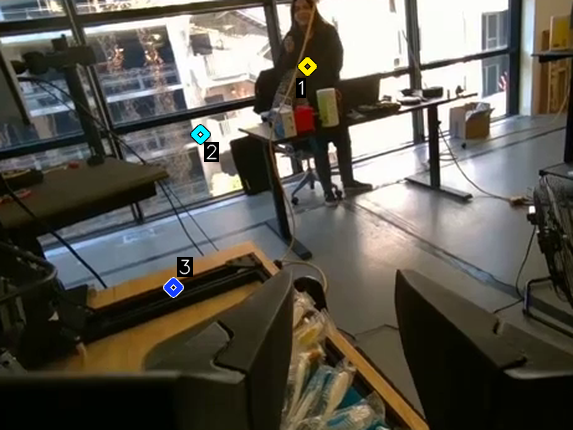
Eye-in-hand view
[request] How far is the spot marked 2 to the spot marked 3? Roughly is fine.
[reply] The segment joining the spot marked 2 and the spot marked 3 has a length of 3.1m.
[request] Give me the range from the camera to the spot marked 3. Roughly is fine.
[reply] The camera is separated from the spot marked 3 by 0.8m.
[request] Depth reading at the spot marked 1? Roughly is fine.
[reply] The distance from the camera to the spot marked 1 is 2.7m.
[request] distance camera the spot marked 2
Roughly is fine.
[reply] In this image, the depth of the spot marked 2 is roughly 3.7m.
